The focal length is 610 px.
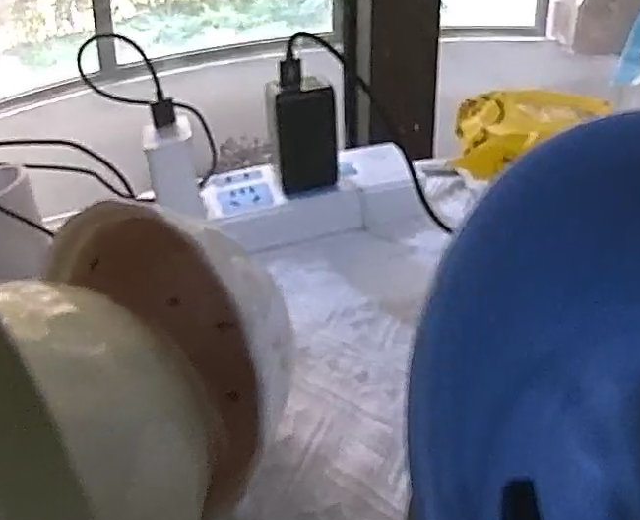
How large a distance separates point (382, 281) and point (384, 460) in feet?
0.413

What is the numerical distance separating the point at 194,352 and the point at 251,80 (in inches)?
67.64

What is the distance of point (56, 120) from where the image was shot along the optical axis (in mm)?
1694

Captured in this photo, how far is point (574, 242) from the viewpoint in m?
0.148

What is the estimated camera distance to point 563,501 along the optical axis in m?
0.148

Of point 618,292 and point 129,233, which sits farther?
point 129,233

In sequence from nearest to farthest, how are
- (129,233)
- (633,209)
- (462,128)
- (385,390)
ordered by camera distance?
(633,209) → (129,233) → (385,390) → (462,128)

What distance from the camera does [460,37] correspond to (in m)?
1.940

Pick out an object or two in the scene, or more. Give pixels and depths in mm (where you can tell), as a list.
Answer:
- cream bowl (69, 443): 132 mm
- white bowl (256, 294): 192 mm
- power strip (276, 197): 382 mm
- pink bowl (178, 322)

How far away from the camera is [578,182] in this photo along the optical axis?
5.43 inches

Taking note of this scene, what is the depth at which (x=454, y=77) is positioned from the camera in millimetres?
1880

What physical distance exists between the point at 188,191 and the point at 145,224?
0.146 meters

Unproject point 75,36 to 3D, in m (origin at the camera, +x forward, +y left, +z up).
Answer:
(1.697, 0.791, 0.702)

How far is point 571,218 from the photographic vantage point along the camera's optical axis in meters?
0.143

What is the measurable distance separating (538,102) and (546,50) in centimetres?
176.6

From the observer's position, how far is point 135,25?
1.735 meters

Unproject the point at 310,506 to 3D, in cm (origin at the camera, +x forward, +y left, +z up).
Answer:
(21.8, 0.6, -9.3)

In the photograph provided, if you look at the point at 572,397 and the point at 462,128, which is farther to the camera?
the point at 462,128
